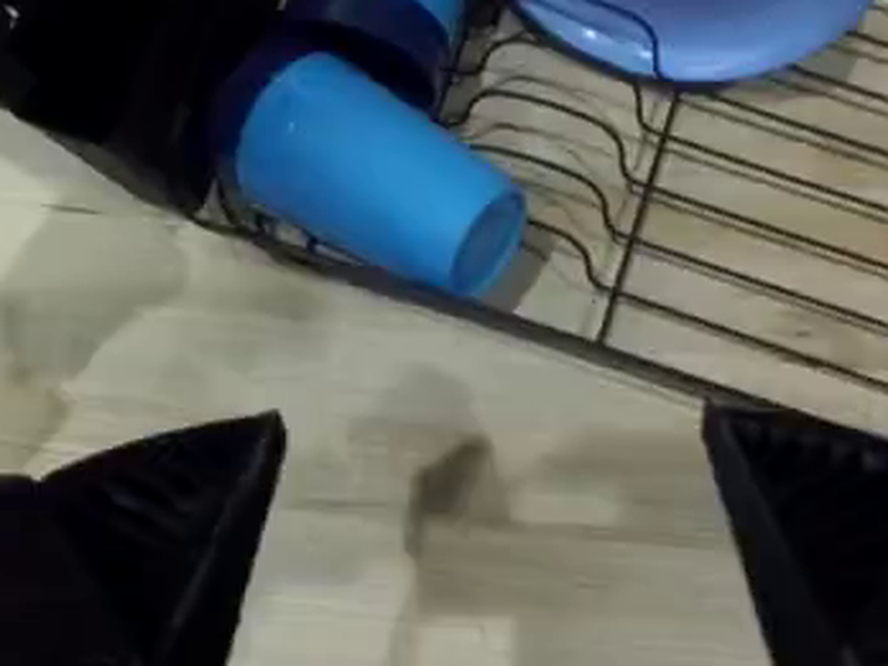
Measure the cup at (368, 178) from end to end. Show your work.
True size ≈ 13.4 cm
Edges: (227, 84), (503, 268)
Size in the image = √((503 - 227)² + (268 - 84)²) = 332 px
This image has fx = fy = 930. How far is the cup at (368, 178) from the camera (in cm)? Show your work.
Distance = focal length × true size / size in the image = 930 × 13.4 / 332 = 37.5 cm
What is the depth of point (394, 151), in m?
0.362
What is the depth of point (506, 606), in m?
0.434
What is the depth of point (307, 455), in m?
0.448
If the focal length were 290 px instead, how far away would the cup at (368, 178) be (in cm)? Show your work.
Distance = focal length × true size / size in the image = 290 × 13.4 / 332 = 11.7 cm
